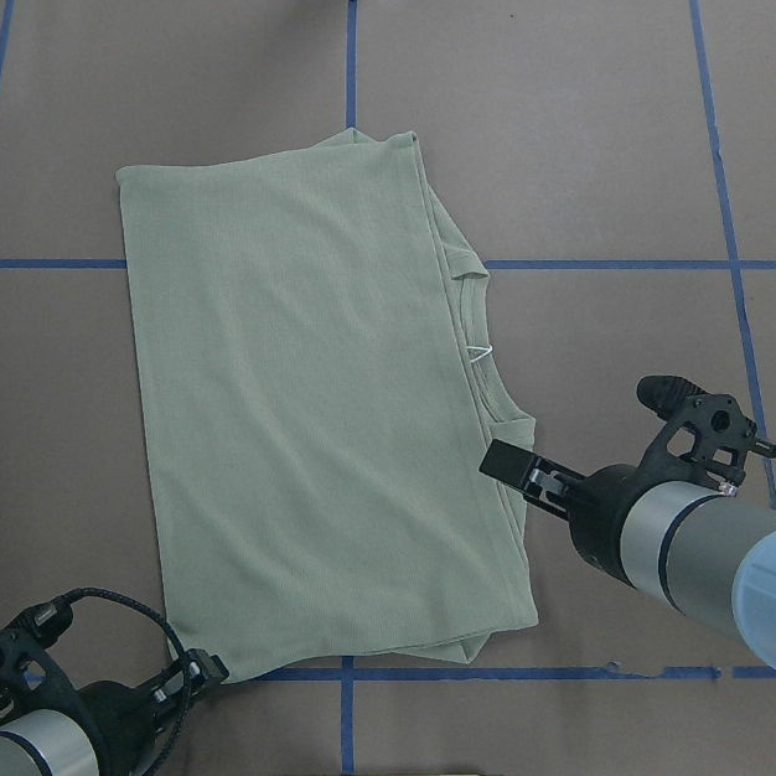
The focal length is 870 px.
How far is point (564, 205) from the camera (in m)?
0.931
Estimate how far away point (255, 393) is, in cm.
83.4
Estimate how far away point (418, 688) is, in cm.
75.5
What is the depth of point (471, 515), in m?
0.806
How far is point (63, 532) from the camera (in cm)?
79.8
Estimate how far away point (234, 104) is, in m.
0.971
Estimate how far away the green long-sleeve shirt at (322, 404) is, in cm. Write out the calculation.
Edge pixels: (145, 423), (498, 385)
Real size ≈ 34.1 cm
Apparent size = √((498 - 145)² + (423 - 385)²) = 355 px
Distance from the camera = focal length · real size / apparent size = 870 · 34.1 / 355 = 83.6 cm
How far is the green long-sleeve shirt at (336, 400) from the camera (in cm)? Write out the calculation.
Edge pixels: (308, 142), (364, 659)
Real size ≈ 52.8 cm
Apparent size = √((364 - 308)² + (659 - 142)²) = 520 px
Distance from the camera = focal length · real size / apparent size = 870 · 52.8 / 520 = 88.3 cm
